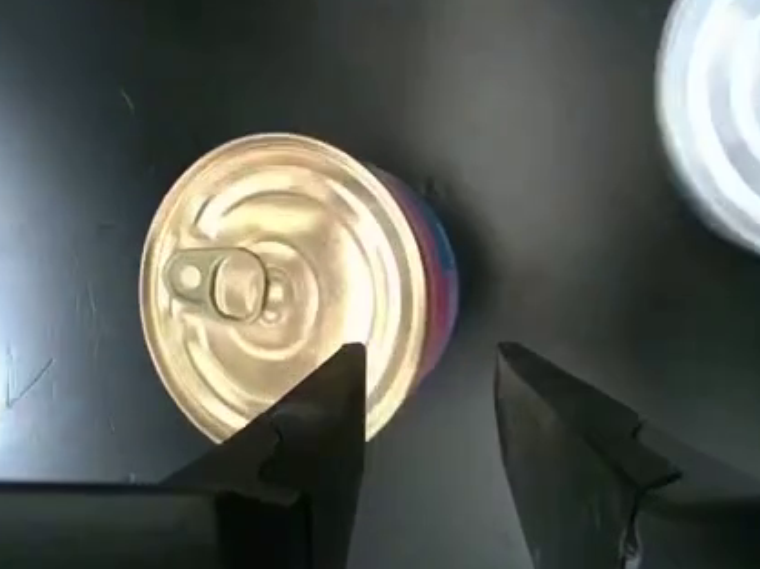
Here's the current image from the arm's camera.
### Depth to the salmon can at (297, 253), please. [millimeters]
approximately 148 millimeters

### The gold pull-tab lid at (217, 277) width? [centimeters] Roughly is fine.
approximately 2 centimeters

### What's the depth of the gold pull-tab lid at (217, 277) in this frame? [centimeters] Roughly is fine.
approximately 16 centimeters

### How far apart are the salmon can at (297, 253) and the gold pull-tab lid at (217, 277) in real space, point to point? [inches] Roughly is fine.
approximately 1 inch

